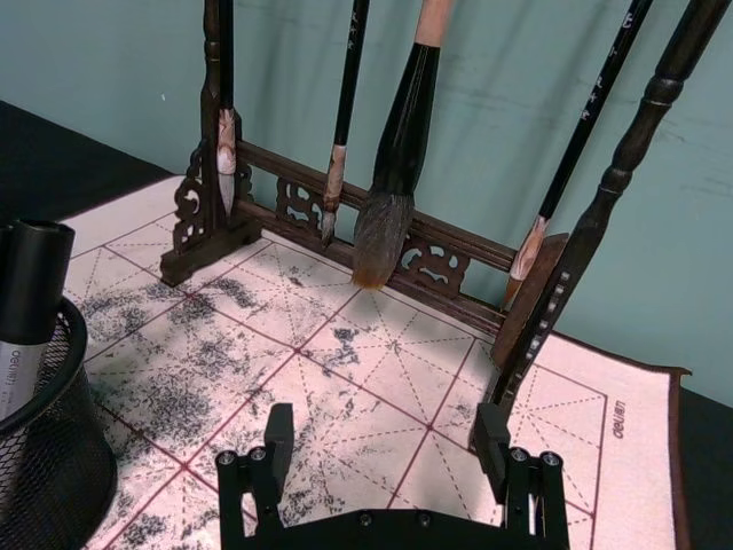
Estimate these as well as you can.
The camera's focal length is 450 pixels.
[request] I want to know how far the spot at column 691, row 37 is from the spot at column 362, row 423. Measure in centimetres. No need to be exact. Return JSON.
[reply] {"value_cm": 24}
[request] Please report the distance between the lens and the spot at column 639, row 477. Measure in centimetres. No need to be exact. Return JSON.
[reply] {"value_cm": 26}
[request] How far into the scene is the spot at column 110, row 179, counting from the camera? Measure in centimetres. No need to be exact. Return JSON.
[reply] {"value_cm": 45}
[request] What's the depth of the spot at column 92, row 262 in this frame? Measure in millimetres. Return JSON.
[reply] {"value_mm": 344}
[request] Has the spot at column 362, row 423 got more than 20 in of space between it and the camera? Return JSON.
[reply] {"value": false}
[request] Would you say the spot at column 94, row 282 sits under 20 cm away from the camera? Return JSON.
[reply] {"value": false}
